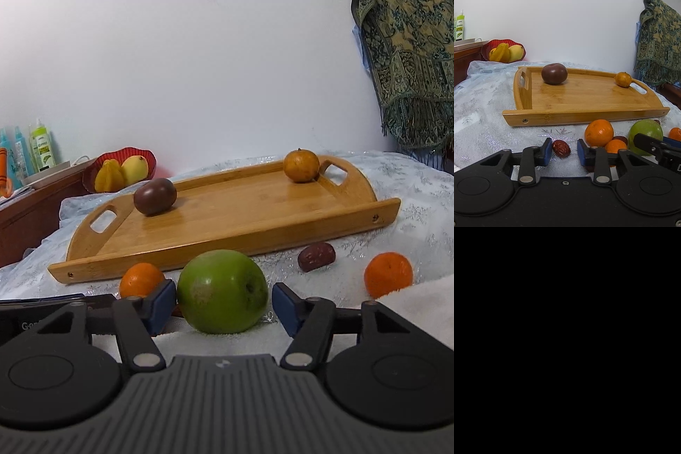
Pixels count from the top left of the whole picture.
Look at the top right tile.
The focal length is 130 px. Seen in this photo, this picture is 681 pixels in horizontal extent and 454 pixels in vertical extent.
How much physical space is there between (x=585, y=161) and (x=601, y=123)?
0.271 ft

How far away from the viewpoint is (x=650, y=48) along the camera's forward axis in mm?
606

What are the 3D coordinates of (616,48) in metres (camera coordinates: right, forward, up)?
(0.313, 0.711, 0.409)

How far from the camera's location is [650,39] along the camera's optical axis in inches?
24.18

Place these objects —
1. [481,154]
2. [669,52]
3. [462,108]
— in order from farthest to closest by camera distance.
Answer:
1. [669,52]
2. [462,108]
3. [481,154]

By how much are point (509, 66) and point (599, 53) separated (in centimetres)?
54.4

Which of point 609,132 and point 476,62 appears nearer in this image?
point 609,132

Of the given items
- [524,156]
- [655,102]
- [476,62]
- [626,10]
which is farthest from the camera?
[626,10]

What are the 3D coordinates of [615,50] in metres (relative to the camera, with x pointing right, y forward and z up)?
(0.309, 0.716, 0.398)

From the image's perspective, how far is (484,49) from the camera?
17.86 inches

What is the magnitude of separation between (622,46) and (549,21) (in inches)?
19.00

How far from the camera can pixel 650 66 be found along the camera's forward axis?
62.8cm

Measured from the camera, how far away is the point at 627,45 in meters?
0.703

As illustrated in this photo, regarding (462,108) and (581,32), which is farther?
(581,32)

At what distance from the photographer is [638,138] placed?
0.149 metres

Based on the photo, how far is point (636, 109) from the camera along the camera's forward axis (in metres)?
0.231

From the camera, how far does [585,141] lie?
0.184 meters

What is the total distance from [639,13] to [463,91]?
1.030 meters

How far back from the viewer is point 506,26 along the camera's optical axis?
0.542 m

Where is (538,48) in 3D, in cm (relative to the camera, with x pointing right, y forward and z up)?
(-16.3, 65.2, 36.1)

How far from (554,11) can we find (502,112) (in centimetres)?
67.0

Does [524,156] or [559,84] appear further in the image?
[559,84]

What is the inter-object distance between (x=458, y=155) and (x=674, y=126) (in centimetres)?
44.8
